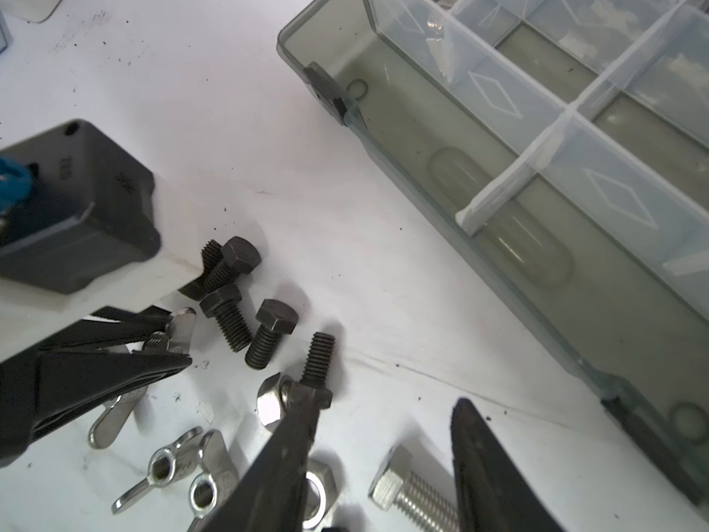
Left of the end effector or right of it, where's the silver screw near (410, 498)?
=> right
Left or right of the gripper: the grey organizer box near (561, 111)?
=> right
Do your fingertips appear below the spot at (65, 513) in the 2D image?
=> no
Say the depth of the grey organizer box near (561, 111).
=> roughly 14.0 cm
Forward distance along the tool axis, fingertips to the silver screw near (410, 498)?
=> roughly 2.0 cm
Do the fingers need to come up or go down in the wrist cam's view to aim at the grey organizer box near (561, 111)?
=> up
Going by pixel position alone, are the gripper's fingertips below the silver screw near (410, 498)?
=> no
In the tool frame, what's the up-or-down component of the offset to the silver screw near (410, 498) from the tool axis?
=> down by 8.1 cm
